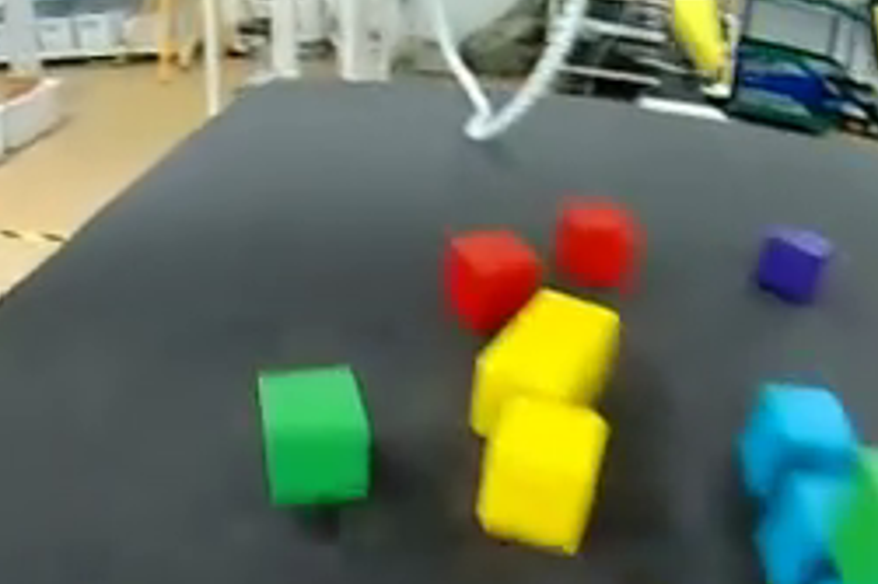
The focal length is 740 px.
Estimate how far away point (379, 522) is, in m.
0.22
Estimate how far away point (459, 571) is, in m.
0.21
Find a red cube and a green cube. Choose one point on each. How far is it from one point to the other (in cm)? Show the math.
Red cube: at (494, 271), depth ≈ 30.4 cm
Green cube: at (316, 410), depth ≈ 22.0 cm
Difference across the image ≈ 8.2 cm
Depth difference = 30.4 − 22.0 = 8.4 cm
Distance = √(difference across the image² + depth difference²) = √(8.2² + 8.4²) = 11.7 cm
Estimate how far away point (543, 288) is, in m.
0.35
